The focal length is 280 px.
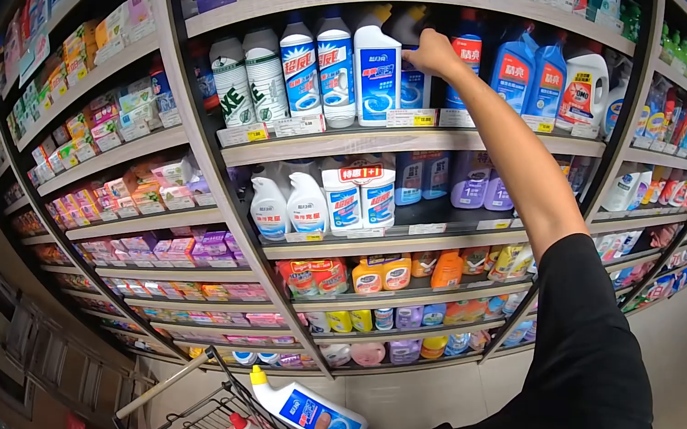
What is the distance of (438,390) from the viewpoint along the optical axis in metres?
1.307

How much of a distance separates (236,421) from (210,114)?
2.710 ft

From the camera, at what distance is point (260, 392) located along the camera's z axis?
0.411m

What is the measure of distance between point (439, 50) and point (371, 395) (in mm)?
1617

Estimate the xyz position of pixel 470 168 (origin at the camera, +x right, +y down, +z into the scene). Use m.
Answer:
(0.323, -0.122, 0.667)

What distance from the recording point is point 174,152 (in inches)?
22.31

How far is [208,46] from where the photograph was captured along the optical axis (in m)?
0.432

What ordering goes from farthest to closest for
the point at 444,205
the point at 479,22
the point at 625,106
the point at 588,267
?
1. the point at 444,205
2. the point at 479,22
3. the point at 625,106
4. the point at 588,267

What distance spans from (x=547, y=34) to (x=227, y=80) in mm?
629

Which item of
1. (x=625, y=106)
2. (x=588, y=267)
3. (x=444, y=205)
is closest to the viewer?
(x=588, y=267)

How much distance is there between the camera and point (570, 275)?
0.200 meters

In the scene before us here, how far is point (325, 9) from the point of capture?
39.4 centimetres

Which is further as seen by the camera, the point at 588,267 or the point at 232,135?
the point at 232,135

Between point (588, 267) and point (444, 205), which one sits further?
point (444, 205)

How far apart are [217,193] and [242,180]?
152mm

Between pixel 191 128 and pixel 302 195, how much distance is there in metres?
0.303

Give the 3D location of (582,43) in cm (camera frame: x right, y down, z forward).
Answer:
(46.1, -36.2, 33.4)

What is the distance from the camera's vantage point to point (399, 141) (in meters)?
0.497

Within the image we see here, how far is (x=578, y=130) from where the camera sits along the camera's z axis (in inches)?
17.96

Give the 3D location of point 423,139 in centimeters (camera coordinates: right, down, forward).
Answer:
(14.2, -13.7, 48.6)

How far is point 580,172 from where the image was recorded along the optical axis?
670 millimetres

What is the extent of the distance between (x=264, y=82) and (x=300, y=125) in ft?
0.364

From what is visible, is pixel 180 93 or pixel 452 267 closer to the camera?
pixel 180 93
